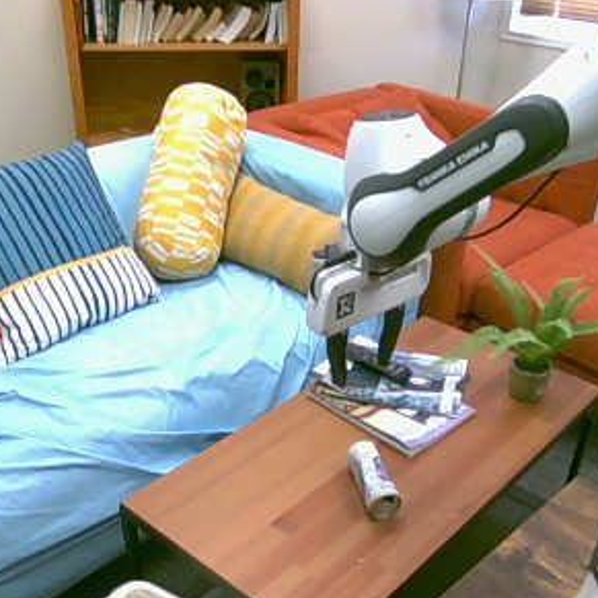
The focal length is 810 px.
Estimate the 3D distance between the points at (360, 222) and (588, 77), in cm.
25.0
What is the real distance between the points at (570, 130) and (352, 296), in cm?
35.6
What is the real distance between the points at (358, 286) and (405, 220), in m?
0.198
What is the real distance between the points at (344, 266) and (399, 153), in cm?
15.0
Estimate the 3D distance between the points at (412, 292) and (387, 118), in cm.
25.5
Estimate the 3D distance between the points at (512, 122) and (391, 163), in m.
0.209
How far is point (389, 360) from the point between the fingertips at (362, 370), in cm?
4.2
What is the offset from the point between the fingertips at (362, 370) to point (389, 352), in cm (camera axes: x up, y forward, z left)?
2.6, 0.4, -3.7
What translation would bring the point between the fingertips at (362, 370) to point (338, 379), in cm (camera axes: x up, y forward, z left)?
-1.2, -3.1, 3.6
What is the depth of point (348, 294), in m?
0.999
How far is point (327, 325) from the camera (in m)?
0.994
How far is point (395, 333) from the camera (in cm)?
111.2
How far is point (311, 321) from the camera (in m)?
1.001
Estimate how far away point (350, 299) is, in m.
1.002
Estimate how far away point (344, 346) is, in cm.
104.7
